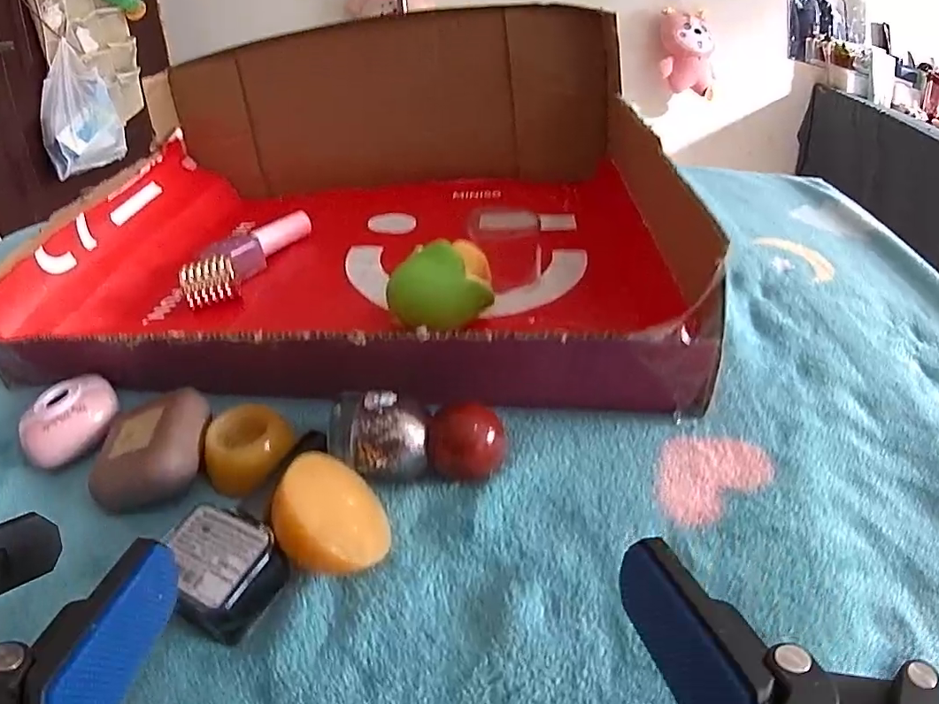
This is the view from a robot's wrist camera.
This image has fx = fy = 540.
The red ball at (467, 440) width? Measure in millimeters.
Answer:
25
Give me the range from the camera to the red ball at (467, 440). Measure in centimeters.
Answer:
17
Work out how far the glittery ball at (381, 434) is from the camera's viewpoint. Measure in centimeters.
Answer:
17
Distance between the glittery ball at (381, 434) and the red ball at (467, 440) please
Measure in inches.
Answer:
1
